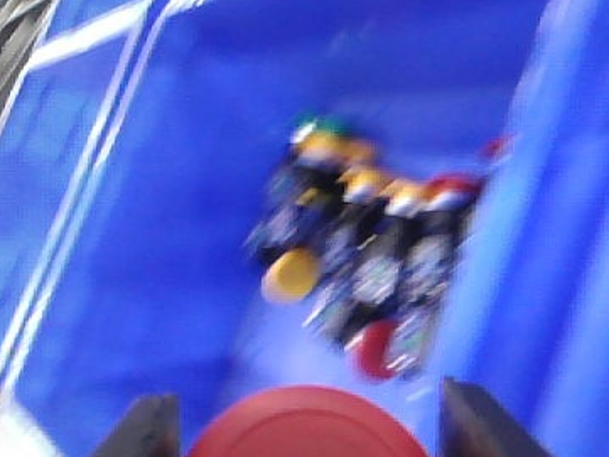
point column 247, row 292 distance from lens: 675 millimeters
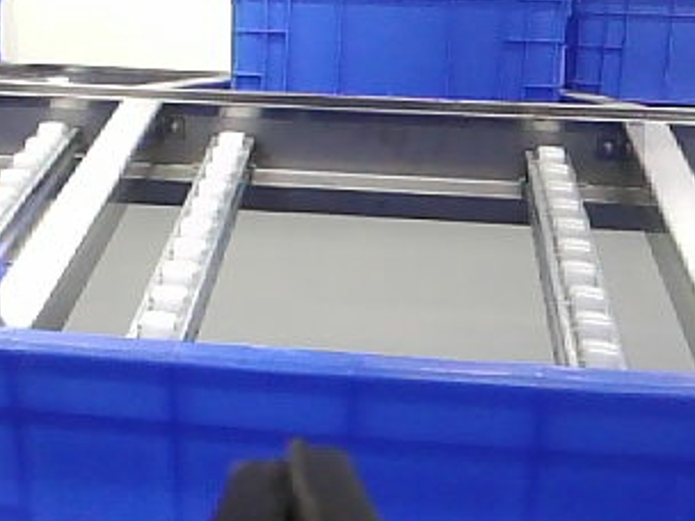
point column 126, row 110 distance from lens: 1071 millimeters
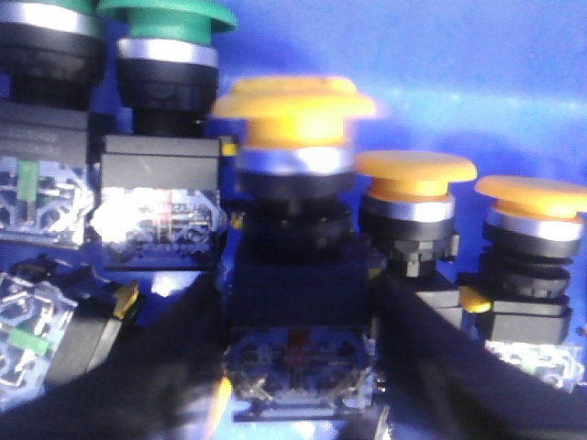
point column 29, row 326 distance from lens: 127 millimeters
